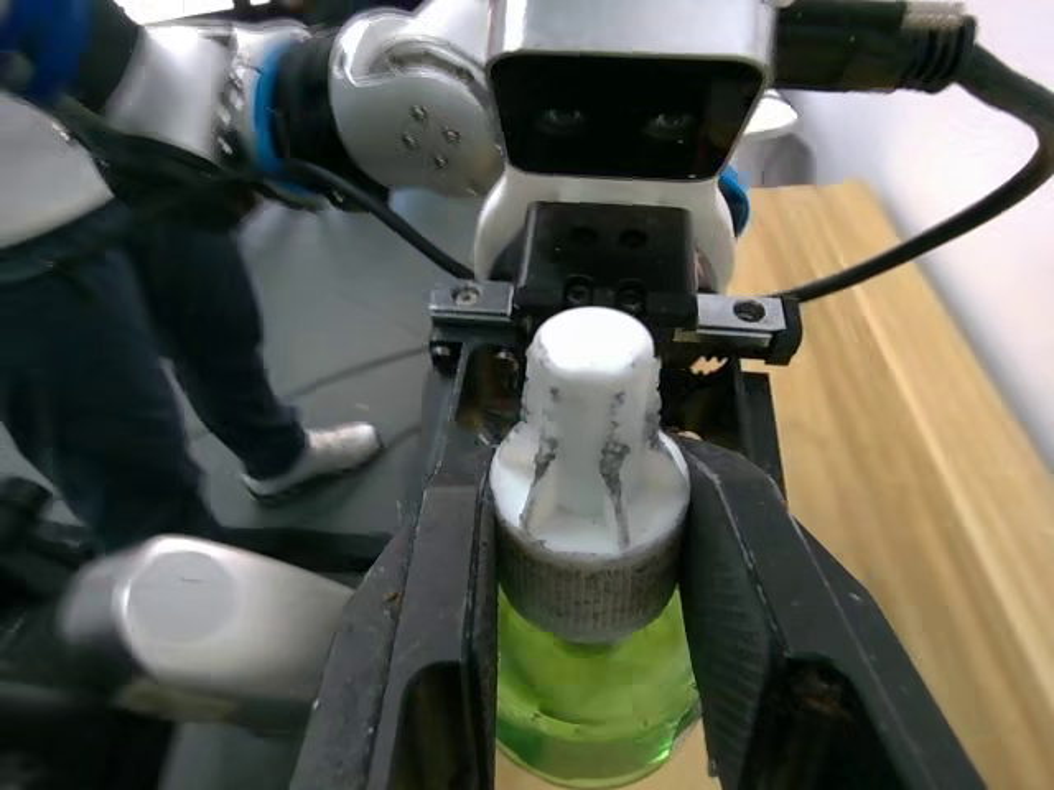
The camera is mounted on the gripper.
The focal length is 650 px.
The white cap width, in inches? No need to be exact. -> 1
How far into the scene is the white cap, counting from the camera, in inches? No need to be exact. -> 3
